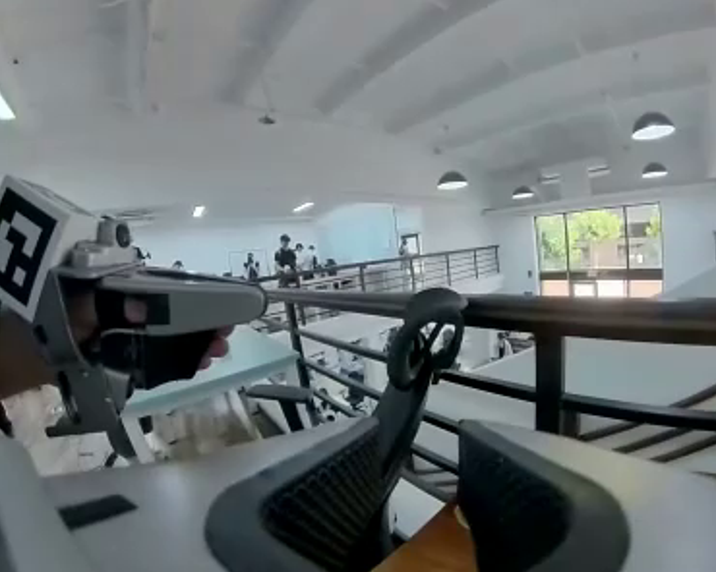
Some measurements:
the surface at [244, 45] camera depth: 2.64 meters
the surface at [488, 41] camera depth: 2.65 meters
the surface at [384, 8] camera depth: 2.31 meters
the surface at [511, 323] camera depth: 0.56 meters
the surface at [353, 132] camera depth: 4.90 meters
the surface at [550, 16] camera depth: 2.02 meters
